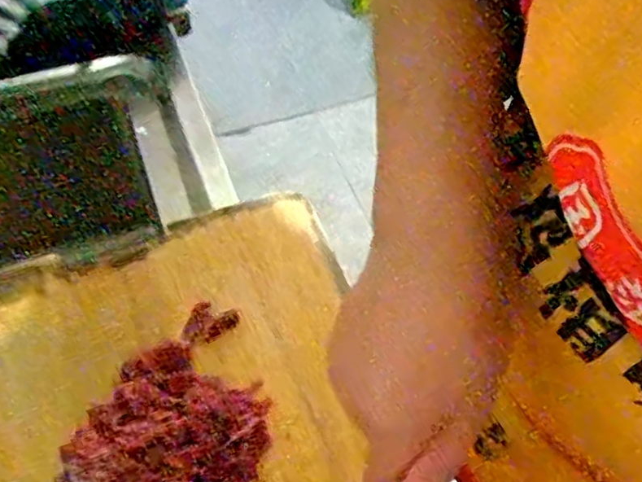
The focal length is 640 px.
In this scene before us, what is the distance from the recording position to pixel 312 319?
1.482ft

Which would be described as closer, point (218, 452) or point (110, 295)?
point (218, 452)

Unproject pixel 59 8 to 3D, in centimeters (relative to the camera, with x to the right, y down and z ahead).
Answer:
(-23.7, -21.1, 56.8)

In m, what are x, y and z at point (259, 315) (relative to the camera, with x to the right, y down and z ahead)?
(-0.044, 0.053, 0.452)

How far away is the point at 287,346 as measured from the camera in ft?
1.44

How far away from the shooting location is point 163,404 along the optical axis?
40.0cm

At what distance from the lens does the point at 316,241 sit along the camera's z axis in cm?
48.8

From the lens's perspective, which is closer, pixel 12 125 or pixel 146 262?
pixel 146 262

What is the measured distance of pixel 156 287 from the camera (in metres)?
0.45

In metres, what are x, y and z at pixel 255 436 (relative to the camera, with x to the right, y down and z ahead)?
(-0.042, 0.124, 0.399)

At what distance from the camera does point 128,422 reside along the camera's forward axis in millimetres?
387

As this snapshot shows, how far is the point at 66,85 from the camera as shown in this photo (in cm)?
62.2

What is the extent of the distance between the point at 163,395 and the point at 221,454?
0.177ft

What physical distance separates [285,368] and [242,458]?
67 millimetres

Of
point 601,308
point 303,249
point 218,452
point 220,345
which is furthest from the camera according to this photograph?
point 303,249

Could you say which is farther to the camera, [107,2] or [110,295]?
[107,2]

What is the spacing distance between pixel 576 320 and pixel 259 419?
21.0 centimetres

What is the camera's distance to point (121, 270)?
467mm

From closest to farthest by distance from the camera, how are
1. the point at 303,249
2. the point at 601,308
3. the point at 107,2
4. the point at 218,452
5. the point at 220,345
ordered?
the point at 601,308 → the point at 218,452 → the point at 220,345 → the point at 303,249 → the point at 107,2

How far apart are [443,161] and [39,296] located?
308 mm

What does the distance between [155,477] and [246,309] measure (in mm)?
129

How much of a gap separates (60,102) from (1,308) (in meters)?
0.27

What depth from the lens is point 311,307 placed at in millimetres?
457
